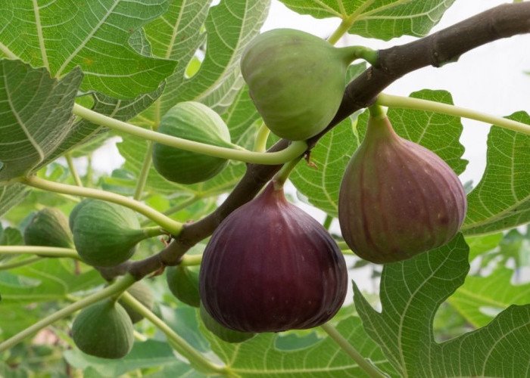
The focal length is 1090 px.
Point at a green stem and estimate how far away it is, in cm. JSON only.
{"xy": [194, 144], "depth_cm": 40.3}
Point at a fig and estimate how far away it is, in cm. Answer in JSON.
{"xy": [272, 268], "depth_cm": 37.4}
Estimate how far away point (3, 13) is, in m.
0.39
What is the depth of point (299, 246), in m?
0.38
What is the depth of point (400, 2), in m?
0.43
